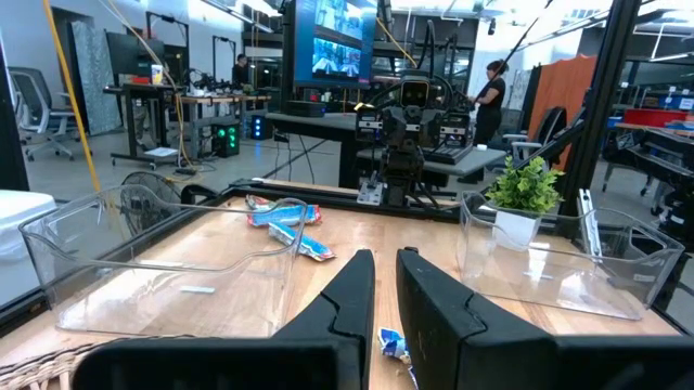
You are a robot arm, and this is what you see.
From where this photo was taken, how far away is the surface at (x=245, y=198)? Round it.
0.79 m
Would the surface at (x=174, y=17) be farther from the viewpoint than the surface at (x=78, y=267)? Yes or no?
yes
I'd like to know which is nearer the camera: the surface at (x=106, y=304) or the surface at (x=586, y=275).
the surface at (x=106, y=304)
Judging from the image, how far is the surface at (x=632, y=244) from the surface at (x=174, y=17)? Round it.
5.32 m
